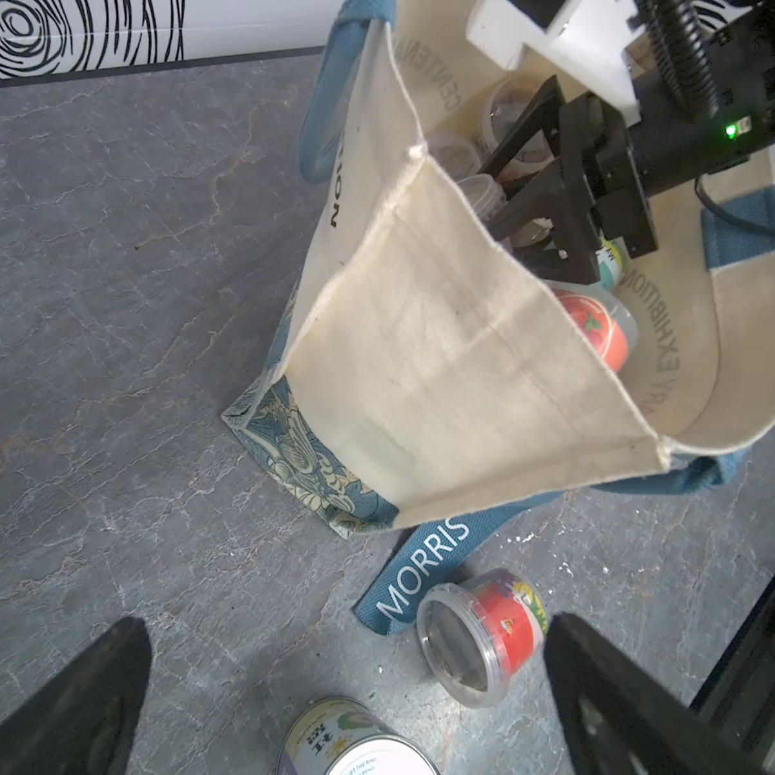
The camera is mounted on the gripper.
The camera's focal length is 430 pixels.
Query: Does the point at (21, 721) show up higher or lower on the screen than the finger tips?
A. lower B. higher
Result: A
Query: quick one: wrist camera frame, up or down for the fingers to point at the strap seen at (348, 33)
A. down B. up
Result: B
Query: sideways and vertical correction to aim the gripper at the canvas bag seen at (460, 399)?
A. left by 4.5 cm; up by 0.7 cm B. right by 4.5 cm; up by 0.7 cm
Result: B
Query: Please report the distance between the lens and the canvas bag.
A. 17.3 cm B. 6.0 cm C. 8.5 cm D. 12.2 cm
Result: A
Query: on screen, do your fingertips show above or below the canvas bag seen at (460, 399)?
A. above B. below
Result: B
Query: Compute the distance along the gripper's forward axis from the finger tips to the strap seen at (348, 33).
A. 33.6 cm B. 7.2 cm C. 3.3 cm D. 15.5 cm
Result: D
